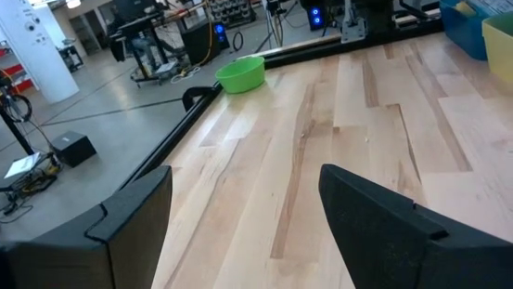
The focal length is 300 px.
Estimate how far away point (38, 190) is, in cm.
289.8
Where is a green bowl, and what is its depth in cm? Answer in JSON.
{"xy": [242, 74], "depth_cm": 67.7}
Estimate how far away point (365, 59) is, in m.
0.623
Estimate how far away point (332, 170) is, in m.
0.099
